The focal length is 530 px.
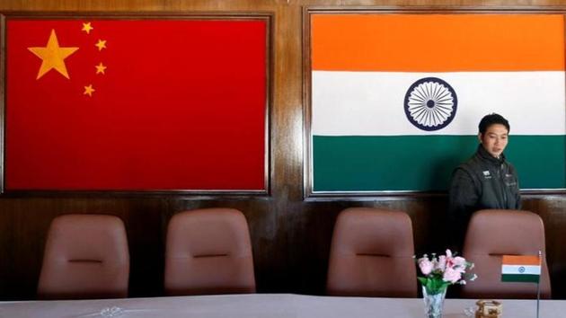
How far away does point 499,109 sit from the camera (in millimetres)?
3561

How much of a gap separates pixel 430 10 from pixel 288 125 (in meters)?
1.23

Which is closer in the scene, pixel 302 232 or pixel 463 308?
pixel 463 308

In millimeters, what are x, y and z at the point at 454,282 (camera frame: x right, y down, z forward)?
(577, 417, 1774)

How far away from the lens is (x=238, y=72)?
3.53m

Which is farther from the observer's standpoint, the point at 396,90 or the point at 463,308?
the point at 396,90

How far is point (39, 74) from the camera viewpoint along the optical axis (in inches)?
139

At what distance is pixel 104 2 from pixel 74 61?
17.6 inches

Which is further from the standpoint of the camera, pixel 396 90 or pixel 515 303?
pixel 396 90

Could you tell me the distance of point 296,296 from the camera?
2213 millimetres

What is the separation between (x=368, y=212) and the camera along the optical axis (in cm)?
262

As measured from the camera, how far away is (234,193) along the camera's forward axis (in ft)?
11.6

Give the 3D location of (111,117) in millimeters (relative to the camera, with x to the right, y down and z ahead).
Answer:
(-1146, -280, 3523)

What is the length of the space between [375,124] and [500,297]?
1.46 m

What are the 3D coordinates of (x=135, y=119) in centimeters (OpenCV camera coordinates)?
(-99, -27, 353)

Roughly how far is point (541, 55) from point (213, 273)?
2.64 m

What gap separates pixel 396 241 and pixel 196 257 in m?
0.98

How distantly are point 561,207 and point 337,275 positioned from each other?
6.42 ft

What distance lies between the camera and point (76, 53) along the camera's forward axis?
353cm

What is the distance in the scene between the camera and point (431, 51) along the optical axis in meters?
3.55

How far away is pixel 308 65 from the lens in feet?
11.6
